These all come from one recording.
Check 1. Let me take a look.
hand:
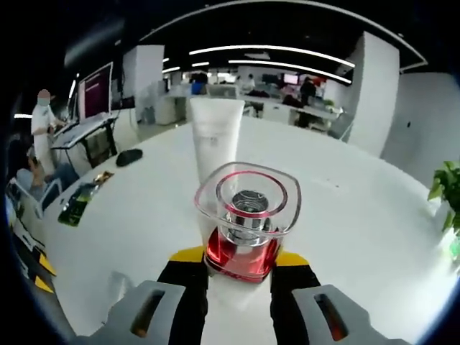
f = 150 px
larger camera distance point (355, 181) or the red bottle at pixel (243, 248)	point (355, 181)
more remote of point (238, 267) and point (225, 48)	point (225, 48)
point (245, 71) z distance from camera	3393 millimeters
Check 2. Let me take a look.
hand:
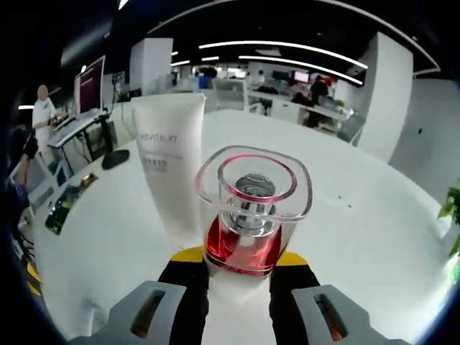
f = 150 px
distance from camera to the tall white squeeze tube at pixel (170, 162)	89 millimeters
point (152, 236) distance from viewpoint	193 millimeters
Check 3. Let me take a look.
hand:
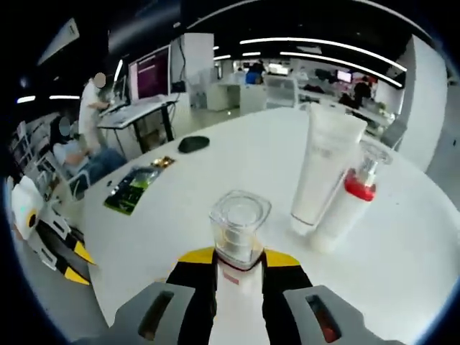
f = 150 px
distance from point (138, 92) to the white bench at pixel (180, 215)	705 millimeters
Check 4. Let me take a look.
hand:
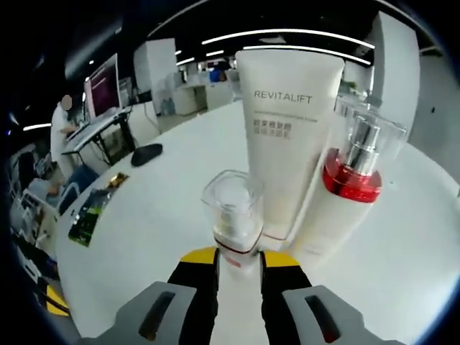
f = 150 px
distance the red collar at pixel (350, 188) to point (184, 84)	3662 millimeters
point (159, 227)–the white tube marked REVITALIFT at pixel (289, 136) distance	212 millimeters
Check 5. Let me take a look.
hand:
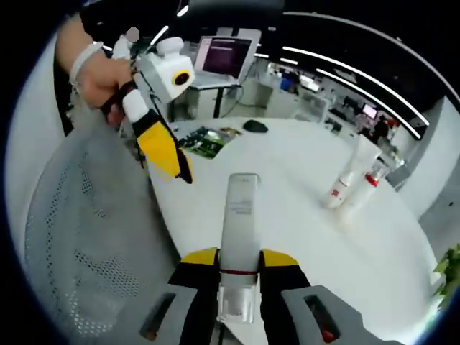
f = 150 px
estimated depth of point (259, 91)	3146 millimeters
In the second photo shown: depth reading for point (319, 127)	2148 millimeters
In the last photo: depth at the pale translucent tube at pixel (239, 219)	109 millimeters
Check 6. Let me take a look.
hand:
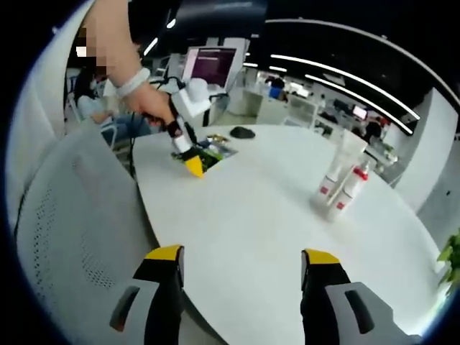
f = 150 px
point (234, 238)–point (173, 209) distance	114 millimeters
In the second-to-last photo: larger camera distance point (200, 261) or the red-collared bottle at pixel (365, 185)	the red-collared bottle at pixel (365, 185)
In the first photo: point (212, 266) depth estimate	79 millimeters
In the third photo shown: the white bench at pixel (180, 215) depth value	254 millimeters
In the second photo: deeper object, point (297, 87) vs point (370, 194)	point (297, 87)
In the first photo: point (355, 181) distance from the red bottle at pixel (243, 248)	500 millimeters
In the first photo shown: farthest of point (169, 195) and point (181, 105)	point (181, 105)
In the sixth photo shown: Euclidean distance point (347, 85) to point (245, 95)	2895 millimeters
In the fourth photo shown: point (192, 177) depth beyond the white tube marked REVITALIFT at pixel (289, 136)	203 millimeters
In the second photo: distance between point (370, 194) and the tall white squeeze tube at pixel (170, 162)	498 millimeters
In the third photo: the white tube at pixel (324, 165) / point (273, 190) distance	165 millimeters
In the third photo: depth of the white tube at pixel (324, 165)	146 millimeters
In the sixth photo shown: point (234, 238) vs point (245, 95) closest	point (234, 238)
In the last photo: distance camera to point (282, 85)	3008 millimeters
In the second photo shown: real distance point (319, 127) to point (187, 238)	2583 millimeters
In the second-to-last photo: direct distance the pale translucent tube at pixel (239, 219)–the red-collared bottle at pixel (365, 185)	305 millimeters
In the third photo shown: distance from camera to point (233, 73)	2617 millimeters
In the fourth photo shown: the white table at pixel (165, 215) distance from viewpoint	216 millimeters
